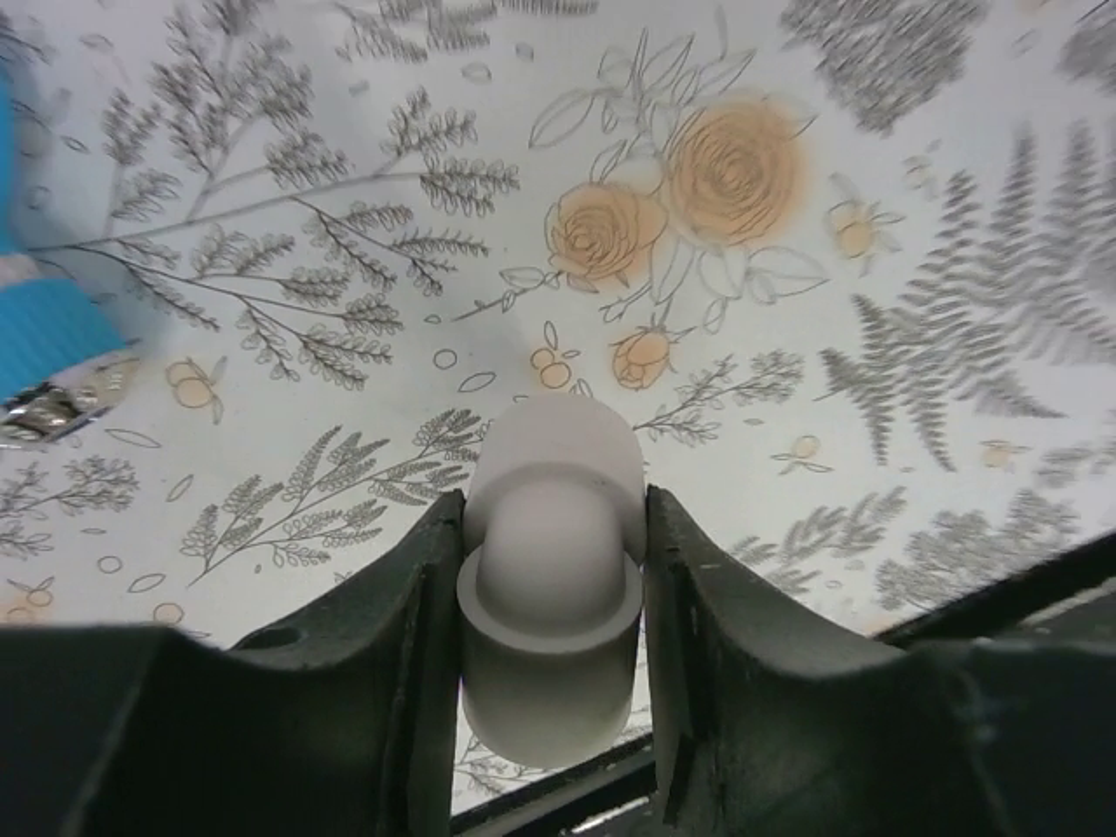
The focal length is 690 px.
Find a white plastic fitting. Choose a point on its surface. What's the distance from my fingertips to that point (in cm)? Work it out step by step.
Where the fingertips would meet: pixel (559, 510), depth ≈ 14.9 cm
White plastic fitting: pixel (555, 523), depth ≈ 11.8 cm
Forward = object depth - fingertip depth = 11.8 - 14.9 = -3.1 cm
Right of the fingertips ≈ 0.0 cm
Down from the fingertips ≈ -0.2 cm
Total distance = √(forward² + right² + down²) = √((-3.1)² + 0.0² + (-0.2)²) = 3.1 cm
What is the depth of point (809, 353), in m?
0.213
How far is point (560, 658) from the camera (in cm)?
10.9
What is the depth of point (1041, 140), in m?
0.201
